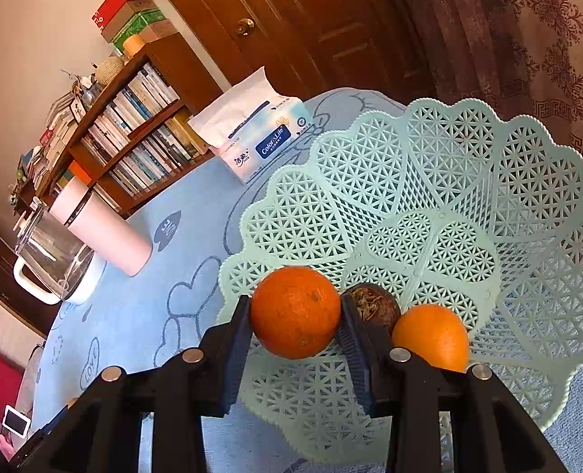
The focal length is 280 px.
Give me the range from the camera to the spot at (505, 78). Answer in cm. Answer in a sentence.
=> Along the camera's viewing axis, the spot at (505, 78) is 46 centimetres out.
Give me the range from the camera to the spot at (448, 367). Answer in cm. Answer in a sentence.
=> Along the camera's viewing axis, the spot at (448, 367) is 9 centimetres out.
Give me the range from the camera to the spot at (402, 244). Answer in cm. Answer in a sentence.
=> Along the camera's viewing axis, the spot at (402, 244) is 17 centimetres out.
Give me the range from the camera to the spot at (283, 85). Answer in cm. Answer in a sentence.
=> Along the camera's viewing axis, the spot at (283, 85) is 102 centimetres out.
Give me the range from the camera to the spot at (186, 312). Answer in cm. Answer in a sentence.
=> Along the camera's viewing axis, the spot at (186, 312) is 25 centimetres out.
Give me the range from the camera to the spot at (179, 101). Answer in cm. Answer in a sentence.
=> Along the camera's viewing axis, the spot at (179, 101) is 90 centimetres out.
What's the range from the camera to the spot at (83, 318)? Answer in cm. Answer in a sentence.
=> The camera is separated from the spot at (83, 318) by 37 centimetres.
